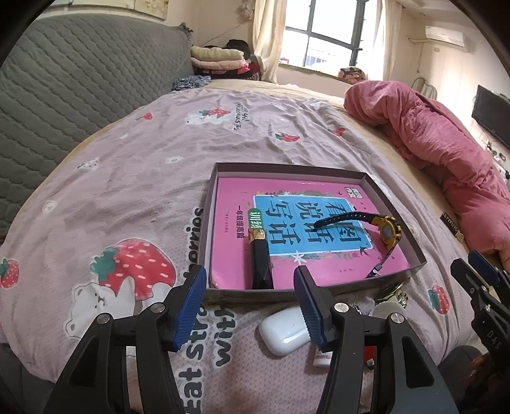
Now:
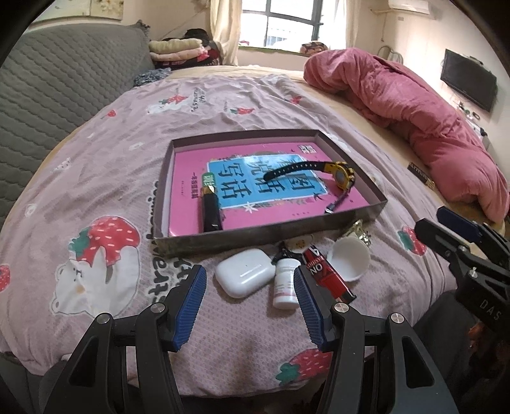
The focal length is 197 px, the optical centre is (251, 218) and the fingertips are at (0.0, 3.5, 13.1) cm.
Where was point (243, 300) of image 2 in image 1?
[284, 357]
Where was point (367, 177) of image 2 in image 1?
[409, 231]
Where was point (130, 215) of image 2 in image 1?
[165, 244]
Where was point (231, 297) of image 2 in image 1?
[273, 353]
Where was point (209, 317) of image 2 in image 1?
[248, 370]
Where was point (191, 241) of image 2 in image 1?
[238, 294]
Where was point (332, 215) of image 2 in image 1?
[378, 278]
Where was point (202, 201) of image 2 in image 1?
[251, 246]
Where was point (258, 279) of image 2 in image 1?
[302, 339]
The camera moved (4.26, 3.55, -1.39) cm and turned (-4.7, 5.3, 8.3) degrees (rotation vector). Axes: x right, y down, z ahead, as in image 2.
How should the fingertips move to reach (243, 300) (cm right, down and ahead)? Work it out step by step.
Match in image 1: (284, 357)
Lens distortion: too large to triangulate
Depth ~ 18.1 cm
Right of the camera ~ -0.8 cm
Down from the camera ~ 8.1 cm
From the fingertips = (right, down, depth) - fingertips = (-0.8, 8.1, 18.1) - (0.0, 3.5, 13.1) = (-0.8, 4.6, 5.0) cm
Between the fingers? no
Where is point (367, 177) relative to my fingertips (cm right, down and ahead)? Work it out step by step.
Match in image 1: (409, 231)
Lens distortion: too large to triangulate
Depth ~ 27.0 cm
Right of the camera ~ 18.4 cm
Down from the camera ~ -6.5 cm
From the fingertips = (right, down, depth) - fingertips = (18.4, -6.5, 27.0) - (0.0, 3.5, 13.1) = (18.4, -10.0, 13.9) cm
Between the fingers? no
